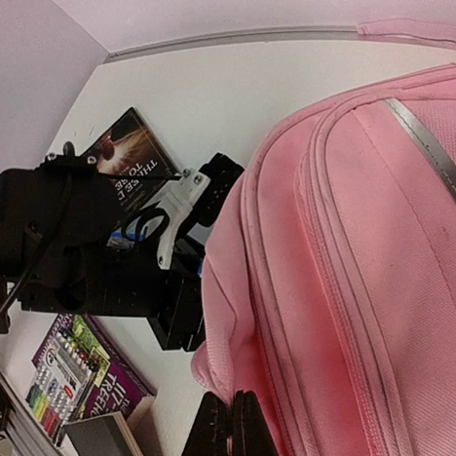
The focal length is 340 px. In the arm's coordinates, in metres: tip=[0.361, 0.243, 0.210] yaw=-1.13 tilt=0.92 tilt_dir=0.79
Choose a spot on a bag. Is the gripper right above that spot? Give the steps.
Bag: at (378, 272)
Where the gripper would land: (243, 402)
Error right in the picture ≈ 0.043 m
Error up in the picture ≈ 0.055 m
Picture right, in the arm's axes = (cos(yaw), sin(yaw)) = (cos(-1.13), sin(-1.13)) = (0.427, -0.904)
Picture up, in the arm's axes = (-sin(yaw), cos(yaw)) = (0.904, 0.427)
Move = error right × picture right + error up × picture up = 0.043 × (0.427, -0.904) + 0.055 × (0.904, 0.427) = (0.068, -0.015) m
New position = tip + move = (0.361, 0.243) + (0.068, -0.015) = (0.429, 0.228) m
Distance to move = √(0.068² + (-0.015)²) = 0.070 m
Lined up (within 0.02 m)? 0.070 ≥ 0.02, so no
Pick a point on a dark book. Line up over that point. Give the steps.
Dark book: at (103, 442)
Where the gripper would land: (243, 402)
Error right in the picture ≈ -0.255 m
Error up in the picture ≈ -0.090 m
Picture right, in the arm's axes = (cos(yaw), sin(yaw)) = (cos(-1.13), sin(-1.13)) = (0.427, -0.904)
Picture up, in the arm's axes = (-sin(yaw), cos(yaw)) = (0.904, 0.427)
Move = error right × picture right + error up × picture up = -0.255 × (0.427, -0.904) + (-0.090) × (0.904, 0.427) = (-0.190, 0.192) m
New position = tip + move = (0.361, 0.243) + (-0.190, 0.192) = (0.171, 0.435) m
Distance to move = √((-0.190)² + 0.192²) = 0.270 m
Lined up to begin with (within 0.02 m)? 0.270 ≥ 0.02, so no
